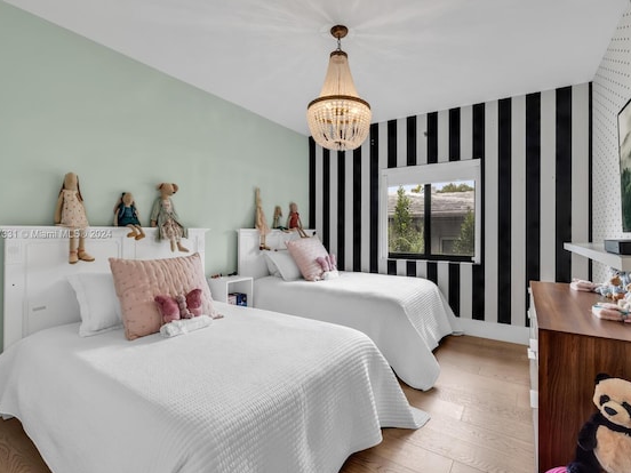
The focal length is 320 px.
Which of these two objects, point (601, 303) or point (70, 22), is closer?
point (601, 303)

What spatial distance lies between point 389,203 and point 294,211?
3.80 ft

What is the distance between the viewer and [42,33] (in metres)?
2.07

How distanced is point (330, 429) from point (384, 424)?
54cm

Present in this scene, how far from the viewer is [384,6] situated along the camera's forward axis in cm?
181

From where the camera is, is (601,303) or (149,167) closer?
(601,303)

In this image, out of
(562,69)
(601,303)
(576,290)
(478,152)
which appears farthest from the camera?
(478,152)

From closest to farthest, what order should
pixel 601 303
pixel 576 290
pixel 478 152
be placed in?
pixel 601 303 < pixel 576 290 < pixel 478 152

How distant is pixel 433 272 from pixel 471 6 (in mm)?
2447

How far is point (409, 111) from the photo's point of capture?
340 cm

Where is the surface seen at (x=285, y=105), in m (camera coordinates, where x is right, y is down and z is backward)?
(-0.30, -1.33, -3.28)

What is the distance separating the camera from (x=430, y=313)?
2835 millimetres

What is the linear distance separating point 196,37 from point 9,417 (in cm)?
256

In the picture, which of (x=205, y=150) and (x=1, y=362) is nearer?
(x=1, y=362)

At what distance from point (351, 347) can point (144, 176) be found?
2086mm

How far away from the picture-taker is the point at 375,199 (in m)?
3.85

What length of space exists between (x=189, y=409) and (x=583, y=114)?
140 inches

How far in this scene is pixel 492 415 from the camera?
6.16 ft

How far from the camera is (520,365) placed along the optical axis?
2511mm

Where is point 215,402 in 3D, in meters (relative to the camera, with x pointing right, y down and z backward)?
(-0.33, 0.56, -1.11)

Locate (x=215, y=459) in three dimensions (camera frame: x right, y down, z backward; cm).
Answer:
(-28, 64, -94)

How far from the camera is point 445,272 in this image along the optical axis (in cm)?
341

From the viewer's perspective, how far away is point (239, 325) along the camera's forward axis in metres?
1.93
